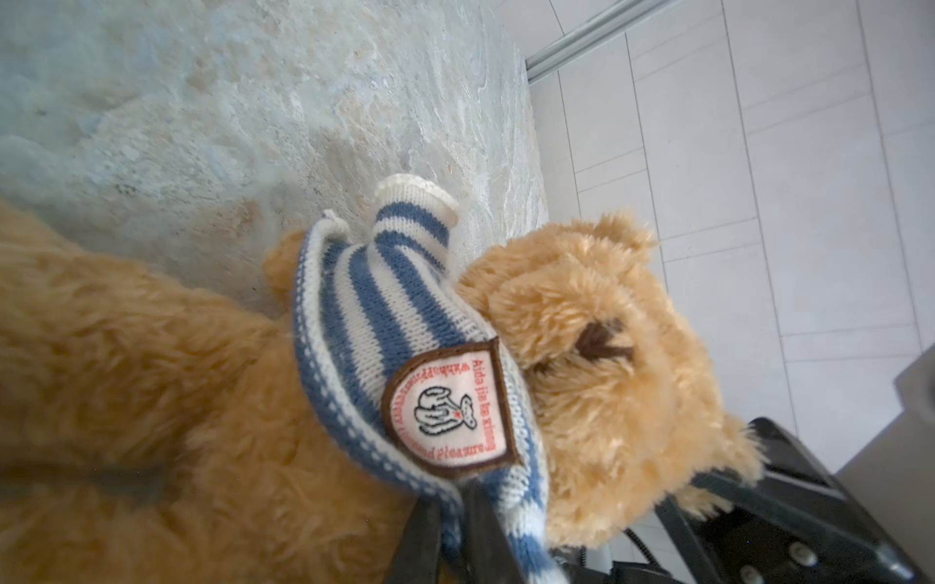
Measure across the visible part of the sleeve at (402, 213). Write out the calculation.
Real span ~ 3.3 cm
Edges: (375, 202), (449, 232)
Span in the image = sqrt((449 - 375)**2 + (232 - 202)**2) = 80 px
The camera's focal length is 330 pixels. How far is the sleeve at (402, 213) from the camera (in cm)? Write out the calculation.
Depth = focal length * real span / span in the image = 330 * 3.3 / 80 = 13.6 cm
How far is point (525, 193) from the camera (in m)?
0.520
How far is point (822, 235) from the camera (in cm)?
47.3
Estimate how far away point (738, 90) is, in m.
0.512
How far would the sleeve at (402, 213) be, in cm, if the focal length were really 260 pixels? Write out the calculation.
Depth = focal length * real span / span in the image = 260 * 3.3 / 80 = 10.7 cm
